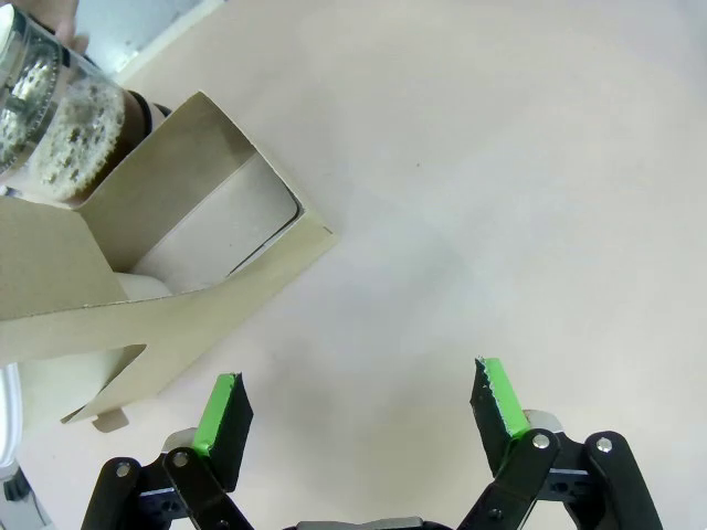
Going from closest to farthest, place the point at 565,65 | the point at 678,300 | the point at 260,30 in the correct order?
the point at 678,300
the point at 565,65
the point at 260,30

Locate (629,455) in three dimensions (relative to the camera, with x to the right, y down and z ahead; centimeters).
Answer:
(6.9, 4.6, 7.5)

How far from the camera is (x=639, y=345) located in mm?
211

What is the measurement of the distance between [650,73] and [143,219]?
0.38 metres

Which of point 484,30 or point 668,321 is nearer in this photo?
point 668,321

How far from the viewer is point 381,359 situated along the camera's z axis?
0.23m

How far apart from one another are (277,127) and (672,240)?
0.28 m

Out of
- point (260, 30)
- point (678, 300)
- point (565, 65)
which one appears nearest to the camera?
point (678, 300)

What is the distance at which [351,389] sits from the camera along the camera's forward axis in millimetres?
236

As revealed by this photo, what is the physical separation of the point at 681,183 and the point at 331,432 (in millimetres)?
297

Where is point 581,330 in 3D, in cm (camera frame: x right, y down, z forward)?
(14.1, 3.7, 21.8)

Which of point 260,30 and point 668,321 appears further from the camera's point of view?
point 260,30

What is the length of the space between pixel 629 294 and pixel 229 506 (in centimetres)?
25.1

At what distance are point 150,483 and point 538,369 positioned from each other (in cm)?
21.4

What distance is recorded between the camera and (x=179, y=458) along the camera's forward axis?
8.6cm

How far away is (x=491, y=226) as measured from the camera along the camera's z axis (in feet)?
0.76

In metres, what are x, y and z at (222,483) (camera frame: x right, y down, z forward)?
(-0.035, 0.058, 0.094)

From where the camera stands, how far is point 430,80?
24.5 cm

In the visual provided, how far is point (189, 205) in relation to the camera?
0.826 ft

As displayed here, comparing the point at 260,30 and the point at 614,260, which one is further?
the point at 260,30

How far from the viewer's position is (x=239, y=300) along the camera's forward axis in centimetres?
21.0

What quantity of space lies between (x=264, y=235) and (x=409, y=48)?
6.47 inches

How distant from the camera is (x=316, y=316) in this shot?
0.796ft
